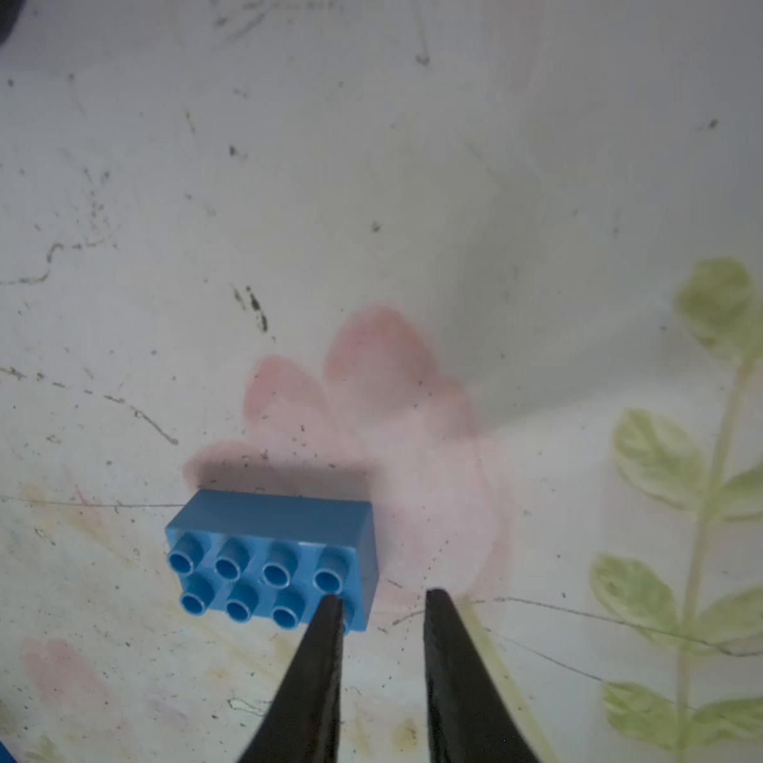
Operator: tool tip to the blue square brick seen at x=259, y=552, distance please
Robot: 0.051 meters.
